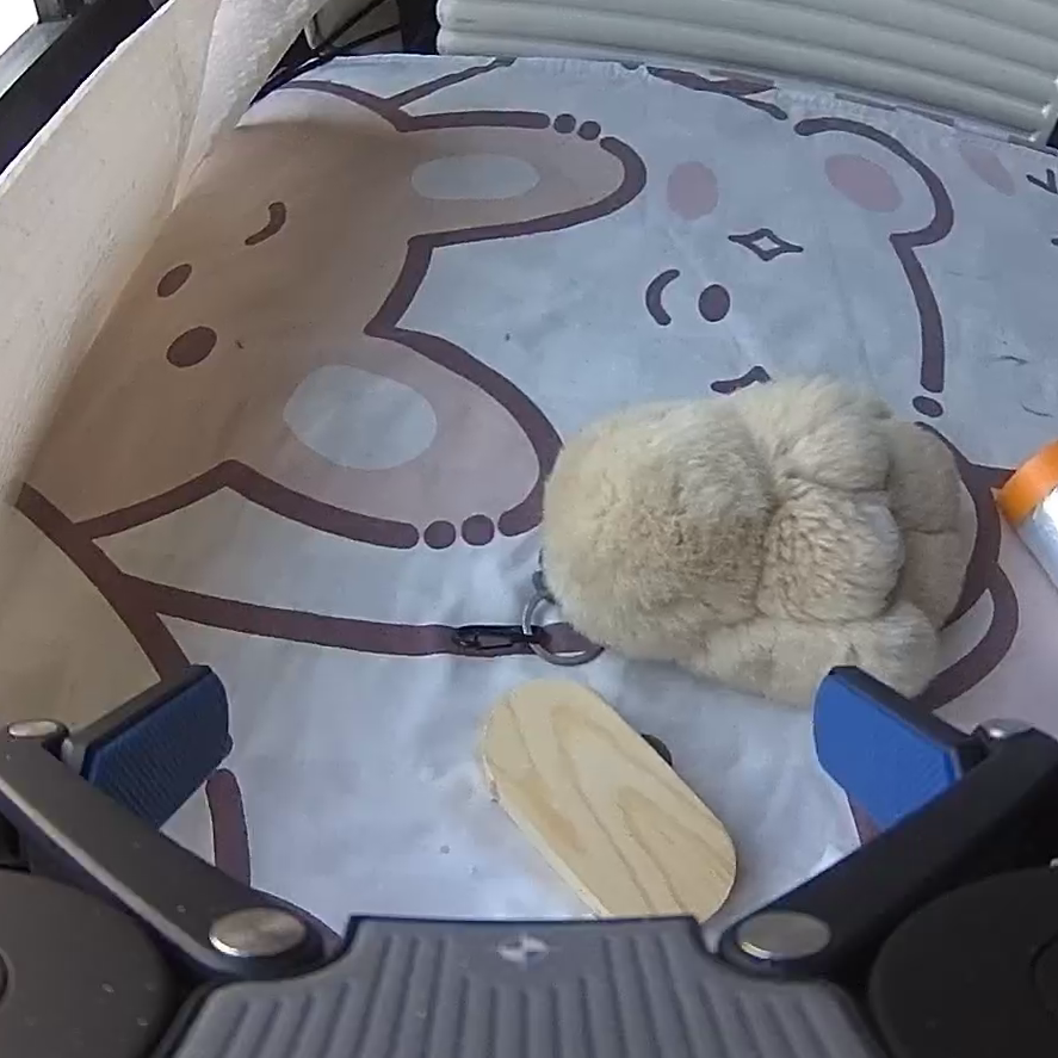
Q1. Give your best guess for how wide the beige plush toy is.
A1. 9.9 cm.

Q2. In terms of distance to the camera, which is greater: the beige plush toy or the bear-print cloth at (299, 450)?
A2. The bear-print cloth.

